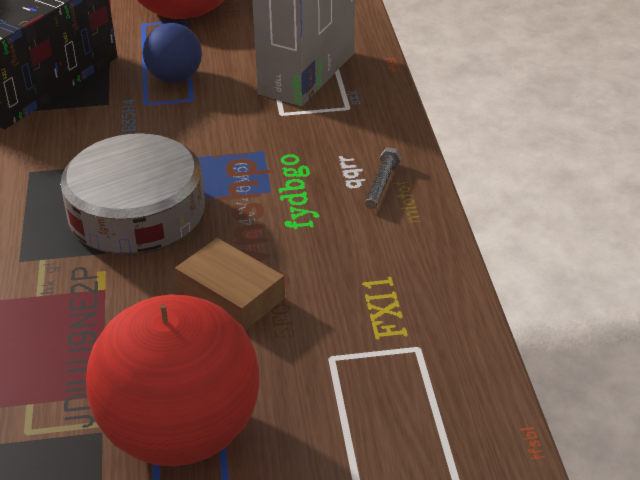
Of the surface at (x=313, y=0) and the can located at (x=133, y=193), nearest the camera position is the can located at (x=133, y=193).
Between the block located at (x=231, y=281) and the ball located at (x=172, y=52), the lens is nearest to the block.
Along the camera's viewing axis, the bolt located at (x=382, y=176) is 69.1 cm out.
Of the surface at (x=567, y=76) and the surface at (x=554, y=301), the one with the larger depth is the surface at (x=567, y=76).
Between the surface at (x=204, y=174) and the surface at (x=110, y=53), the one that comes first in depth is the surface at (x=204, y=174).
The distance from the ball located at (x=172, y=52) to the surface at (x=359, y=468) is 36.6 cm.
From where the picture was taken, the surface at (x=359, y=468) is about 52.5 cm away.
From where the picture was taken, the surface at (x=216, y=435) is about 49.5 cm away.
